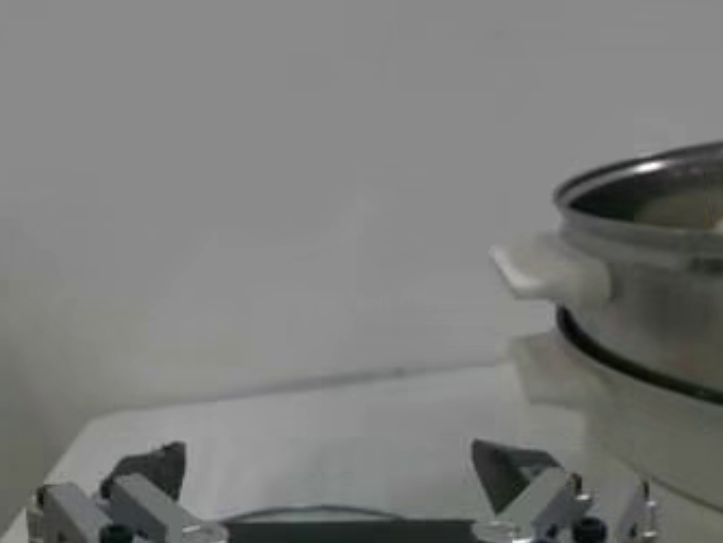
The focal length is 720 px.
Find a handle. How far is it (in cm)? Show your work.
Position in the image: (543, 268)
Edges: (498, 270), (606, 270)
Apparent span = 606 - 498 = 108 px
Actual span ≈ 5.3 cm
Depth = focal length · actual span / apparent span = 720 · 5.3 / 108 = 35.3 cm
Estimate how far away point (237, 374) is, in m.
0.767
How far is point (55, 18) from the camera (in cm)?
67.9
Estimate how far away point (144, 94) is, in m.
0.694
